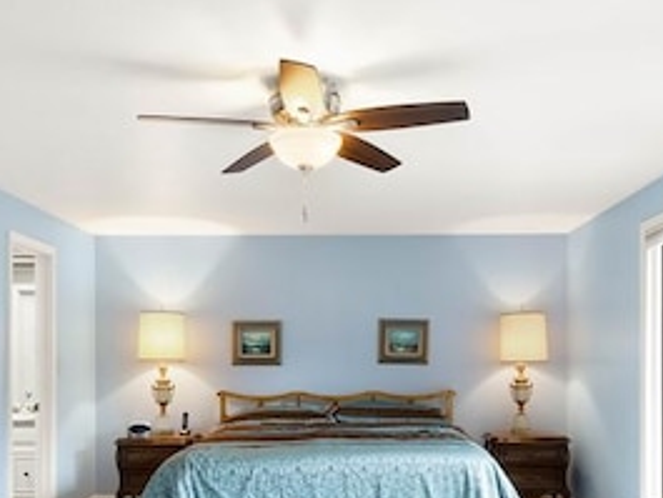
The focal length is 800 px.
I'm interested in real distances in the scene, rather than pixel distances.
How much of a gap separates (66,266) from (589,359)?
13.6ft

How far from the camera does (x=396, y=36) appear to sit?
9.15ft

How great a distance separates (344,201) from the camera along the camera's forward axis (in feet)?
18.1

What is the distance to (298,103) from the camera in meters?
2.97

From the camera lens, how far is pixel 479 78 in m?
3.20

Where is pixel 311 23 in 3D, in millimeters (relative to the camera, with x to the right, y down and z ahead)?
(-64, -719, 2694)

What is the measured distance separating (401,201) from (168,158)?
176cm

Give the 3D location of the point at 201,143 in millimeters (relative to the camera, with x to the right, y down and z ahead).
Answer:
(-658, -516, 4128)

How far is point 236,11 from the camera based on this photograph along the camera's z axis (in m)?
2.61

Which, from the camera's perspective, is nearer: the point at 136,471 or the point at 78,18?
the point at 78,18

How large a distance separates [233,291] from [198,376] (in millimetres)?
788

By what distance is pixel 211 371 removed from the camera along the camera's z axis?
6.74m

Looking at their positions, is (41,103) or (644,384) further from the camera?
(644,384)

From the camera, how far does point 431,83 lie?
323 cm

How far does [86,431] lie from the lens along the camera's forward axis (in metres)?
6.51

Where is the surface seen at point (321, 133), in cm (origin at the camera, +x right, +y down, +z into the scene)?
(-4, -44, 321)

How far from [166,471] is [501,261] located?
3512mm

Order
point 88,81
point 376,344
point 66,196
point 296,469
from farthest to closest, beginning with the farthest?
1. point 376,344
2. point 66,196
3. point 296,469
4. point 88,81

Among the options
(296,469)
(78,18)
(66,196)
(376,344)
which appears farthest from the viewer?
(376,344)

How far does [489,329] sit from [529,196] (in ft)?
5.68

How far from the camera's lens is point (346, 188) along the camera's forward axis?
5.15 m

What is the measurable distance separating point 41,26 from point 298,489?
284cm

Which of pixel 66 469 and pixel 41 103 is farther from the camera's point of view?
pixel 66 469
